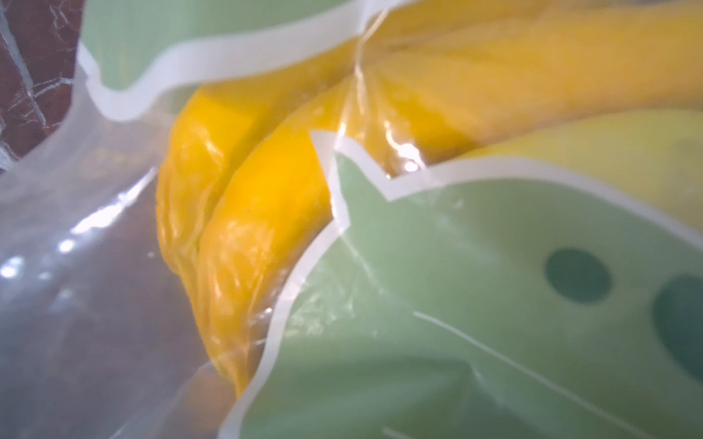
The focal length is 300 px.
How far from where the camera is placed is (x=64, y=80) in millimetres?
171

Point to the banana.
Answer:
(261, 219)

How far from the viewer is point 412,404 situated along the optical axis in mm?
58

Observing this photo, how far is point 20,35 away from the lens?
190 millimetres

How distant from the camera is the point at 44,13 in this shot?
0.19 meters

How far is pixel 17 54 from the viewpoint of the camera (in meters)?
0.19

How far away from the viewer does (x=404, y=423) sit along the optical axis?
0.189ft

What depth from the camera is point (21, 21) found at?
0.19 m

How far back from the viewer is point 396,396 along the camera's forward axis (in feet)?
0.19
